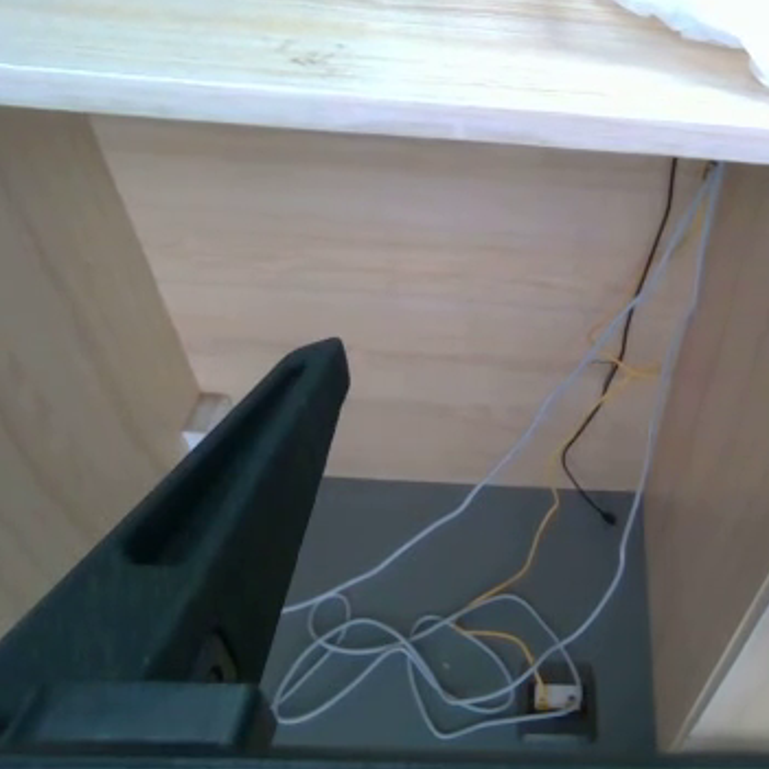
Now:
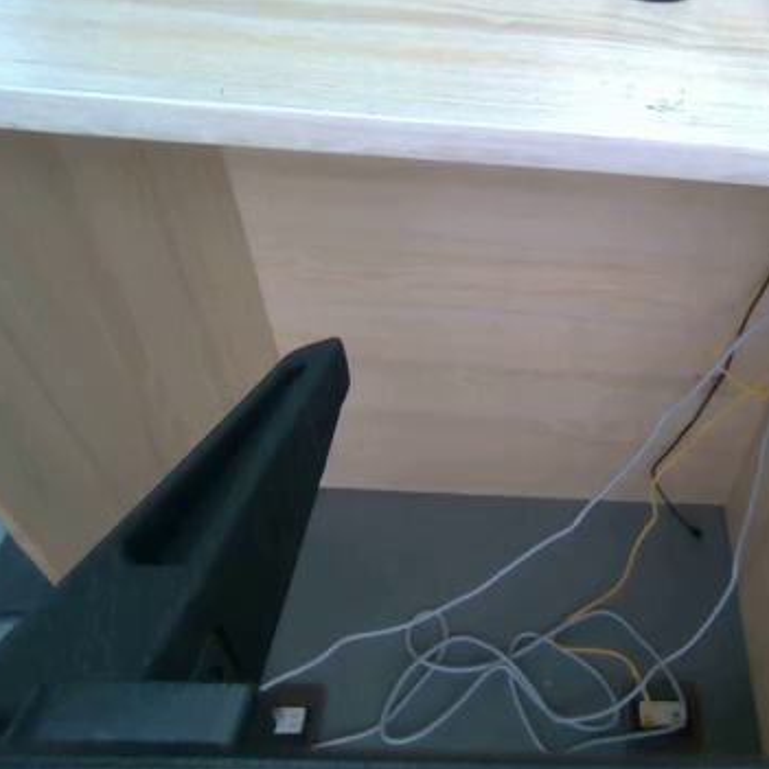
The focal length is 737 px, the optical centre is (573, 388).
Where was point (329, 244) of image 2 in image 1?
[212, 225]
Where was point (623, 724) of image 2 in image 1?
[517, 706]
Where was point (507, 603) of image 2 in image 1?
[412, 586]
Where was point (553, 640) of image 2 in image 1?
[454, 624]
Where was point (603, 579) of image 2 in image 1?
[510, 563]
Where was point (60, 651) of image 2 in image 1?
on the gripper
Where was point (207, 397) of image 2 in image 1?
[79, 375]
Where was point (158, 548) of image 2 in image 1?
on the gripper
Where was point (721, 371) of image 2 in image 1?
[618, 355]
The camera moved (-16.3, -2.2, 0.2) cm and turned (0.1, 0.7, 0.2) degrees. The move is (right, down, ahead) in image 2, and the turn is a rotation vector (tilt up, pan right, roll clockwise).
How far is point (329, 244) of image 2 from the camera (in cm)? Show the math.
Same point in image 1: (212, 225)
Lens distortion: small
With the camera's turn undone = (212, 225) rotated by (-0.1, -0.7, -0.2) degrees = (200, 227)
Shift in x = 200 - 329 = -129 px
Pixels from centre = 200 - 573 = -373 px
Depth = (focal length * move right - pixels from centre * move ahead) / shift = (737 * (-16.3) - (-373) * 0.2) / (-129) = (-12013.1 - (-74.6)) / (-129) = -11938.5 / (-129) = 92.5 cm
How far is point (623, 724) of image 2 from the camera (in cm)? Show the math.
Same point in image 1: (517, 706)
Lens distortion: small
With the camera's turn undone = (517, 706) rotated by (-0.1, -0.7, -0.2) degrees = (509, 708)
Shift in x = 509 - 623 = -114 px
Pixels from centre = 509 - 573 = -64 px
Depth = (focal length * move right - pixels from centre * move ahead) / shift = (737 * (-16.3) - (-64) * 0.2) / (-114) = (-12013.1 - (-12.8)) / (-114) = -12000.3 / (-114) = 105.3 cm
